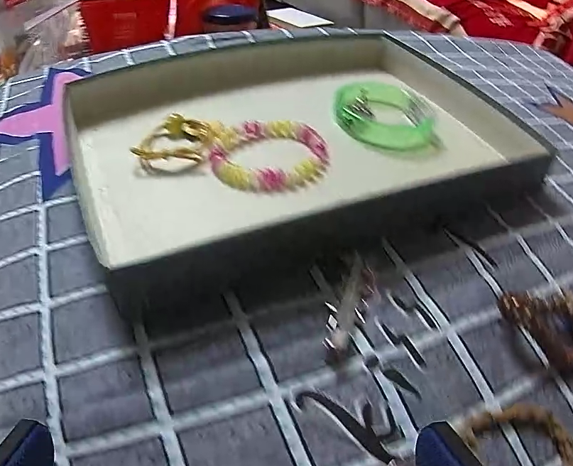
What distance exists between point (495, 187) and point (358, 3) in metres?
1.559

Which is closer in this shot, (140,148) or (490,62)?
(140,148)

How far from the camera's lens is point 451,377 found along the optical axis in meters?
0.171

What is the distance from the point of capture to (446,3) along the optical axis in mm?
1192

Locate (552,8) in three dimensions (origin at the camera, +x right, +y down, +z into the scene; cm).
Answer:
(100.1, -86.7, 126.2)

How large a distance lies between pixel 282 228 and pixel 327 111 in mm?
169

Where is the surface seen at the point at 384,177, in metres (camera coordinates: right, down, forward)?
(0.060, -0.034, 0.263)

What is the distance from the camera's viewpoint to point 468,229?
0.240m

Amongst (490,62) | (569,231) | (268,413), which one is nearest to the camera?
(268,413)

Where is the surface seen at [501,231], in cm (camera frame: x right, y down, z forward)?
(13.0, -0.5, 24.2)

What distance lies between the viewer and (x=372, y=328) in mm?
186

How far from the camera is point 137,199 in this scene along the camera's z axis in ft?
0.785

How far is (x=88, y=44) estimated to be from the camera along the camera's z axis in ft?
2.297

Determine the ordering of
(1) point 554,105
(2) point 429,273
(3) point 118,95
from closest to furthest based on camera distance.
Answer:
1. (2) point 429,273
2. (3) point 118,95
3. (1) point 554,105

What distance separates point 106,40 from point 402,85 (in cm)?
54.8

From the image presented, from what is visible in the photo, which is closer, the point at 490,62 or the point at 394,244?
the point at 394,244

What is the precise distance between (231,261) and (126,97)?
0.201m

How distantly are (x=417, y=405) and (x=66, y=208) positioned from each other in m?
0.213

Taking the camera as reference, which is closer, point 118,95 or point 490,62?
point 118,95

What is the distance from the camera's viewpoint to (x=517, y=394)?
166 millimetres

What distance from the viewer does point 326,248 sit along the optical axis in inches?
8.18

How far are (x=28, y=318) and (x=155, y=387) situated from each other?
0.246ft

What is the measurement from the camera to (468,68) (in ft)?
1.460
